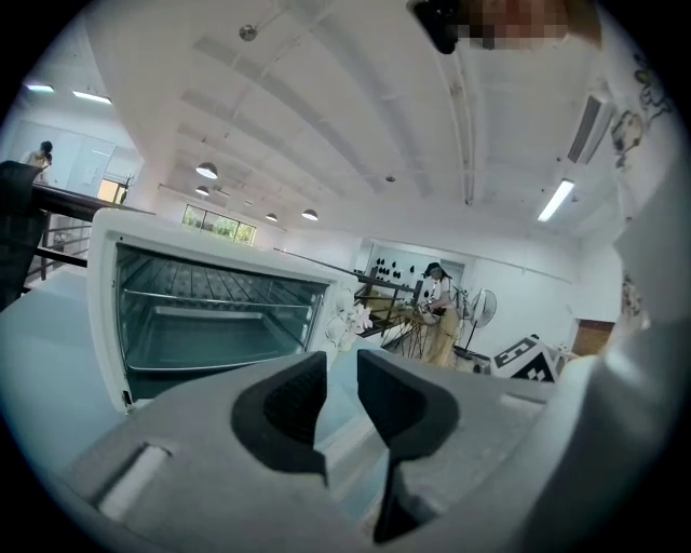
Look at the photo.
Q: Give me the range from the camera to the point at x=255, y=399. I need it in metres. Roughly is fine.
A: 0.05 m
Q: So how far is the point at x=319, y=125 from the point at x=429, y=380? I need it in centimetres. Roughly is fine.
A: 404 cm
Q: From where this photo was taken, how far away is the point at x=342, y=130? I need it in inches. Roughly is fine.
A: 105 in
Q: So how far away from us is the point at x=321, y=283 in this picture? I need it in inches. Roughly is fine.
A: 12 in
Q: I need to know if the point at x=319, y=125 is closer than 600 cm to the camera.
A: yes
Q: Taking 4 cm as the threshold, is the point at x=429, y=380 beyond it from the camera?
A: yes
